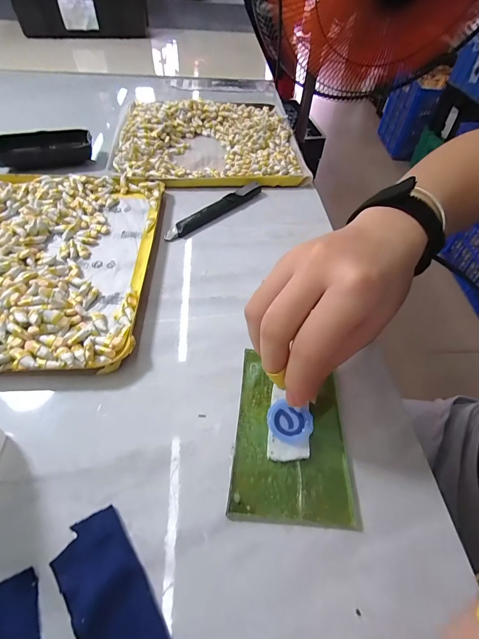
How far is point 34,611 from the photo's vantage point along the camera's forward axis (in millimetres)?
146

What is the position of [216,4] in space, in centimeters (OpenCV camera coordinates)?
(-7.5, -102.7, 103.6)

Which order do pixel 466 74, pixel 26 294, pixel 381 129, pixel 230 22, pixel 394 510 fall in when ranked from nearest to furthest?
pixel 394 510 < pixel 26 294 < pixel 230 22 < pixel 466 74 < pixel 381 129

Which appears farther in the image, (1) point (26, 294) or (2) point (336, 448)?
(1) point (26, 294)

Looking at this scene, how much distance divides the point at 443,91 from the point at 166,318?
85.36 inches

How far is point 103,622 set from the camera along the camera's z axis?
0.464 feet

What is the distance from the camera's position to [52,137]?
0.39 meters

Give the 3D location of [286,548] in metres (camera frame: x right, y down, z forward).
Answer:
(0.024, 0.119, 0.166)

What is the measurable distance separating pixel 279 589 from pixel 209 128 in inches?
20.08

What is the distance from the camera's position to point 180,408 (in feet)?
0.69

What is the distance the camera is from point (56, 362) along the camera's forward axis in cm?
21.4

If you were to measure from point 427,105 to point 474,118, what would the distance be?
41.1cm

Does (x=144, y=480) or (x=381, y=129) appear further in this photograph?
(x=381, y=129)

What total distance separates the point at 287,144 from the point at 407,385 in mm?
1012

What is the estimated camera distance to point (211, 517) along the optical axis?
6.81 inches

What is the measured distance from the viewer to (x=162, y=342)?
240mm

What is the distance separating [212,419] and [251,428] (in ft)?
0.09

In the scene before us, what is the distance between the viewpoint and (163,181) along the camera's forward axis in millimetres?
361

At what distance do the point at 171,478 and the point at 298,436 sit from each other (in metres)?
0.08

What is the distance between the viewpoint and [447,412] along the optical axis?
15.34 inches

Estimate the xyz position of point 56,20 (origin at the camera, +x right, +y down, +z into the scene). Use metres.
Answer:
(-0.387, -0.631, 0.673)

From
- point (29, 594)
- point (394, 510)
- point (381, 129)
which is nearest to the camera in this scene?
point (29, 594)

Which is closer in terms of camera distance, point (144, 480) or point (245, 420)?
point (144, 480)
